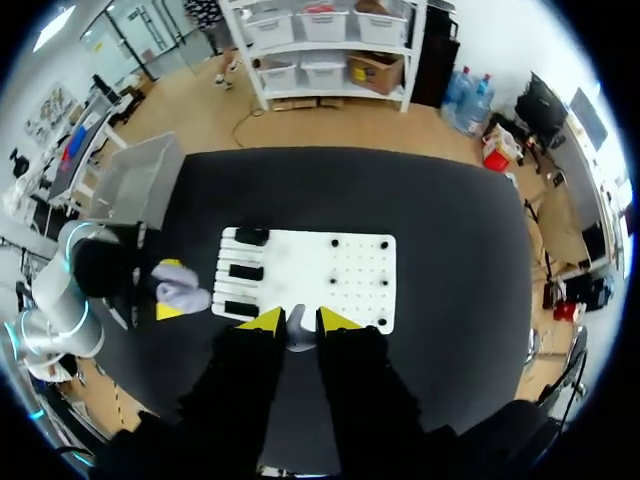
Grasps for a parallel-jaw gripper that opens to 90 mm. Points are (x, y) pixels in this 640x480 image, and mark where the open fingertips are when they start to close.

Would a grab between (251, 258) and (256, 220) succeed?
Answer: Yes

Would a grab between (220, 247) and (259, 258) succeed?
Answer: No

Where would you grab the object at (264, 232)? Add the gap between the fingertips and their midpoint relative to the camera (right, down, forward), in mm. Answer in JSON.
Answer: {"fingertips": [[252, 252], [257, 225]], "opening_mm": 48, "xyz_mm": [-87, 9, 346]}

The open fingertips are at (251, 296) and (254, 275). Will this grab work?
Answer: No

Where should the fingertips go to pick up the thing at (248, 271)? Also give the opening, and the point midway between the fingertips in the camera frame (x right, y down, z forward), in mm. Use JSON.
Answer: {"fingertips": [[249, 286], [253, 262]], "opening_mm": 41, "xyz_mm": [-91, 67, 332]}

